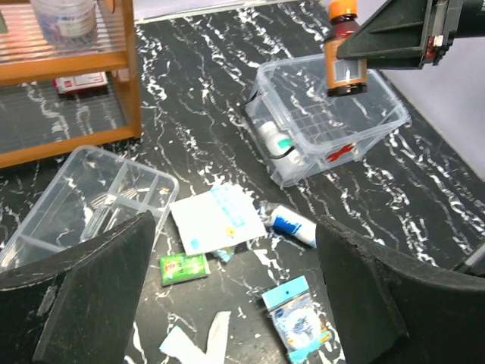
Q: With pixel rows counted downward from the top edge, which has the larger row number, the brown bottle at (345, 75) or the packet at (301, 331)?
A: The packet.
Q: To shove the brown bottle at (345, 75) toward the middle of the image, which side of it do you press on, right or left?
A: Right.
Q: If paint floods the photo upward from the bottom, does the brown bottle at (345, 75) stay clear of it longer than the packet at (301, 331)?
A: Yes.
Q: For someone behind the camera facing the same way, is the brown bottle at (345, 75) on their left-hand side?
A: No.
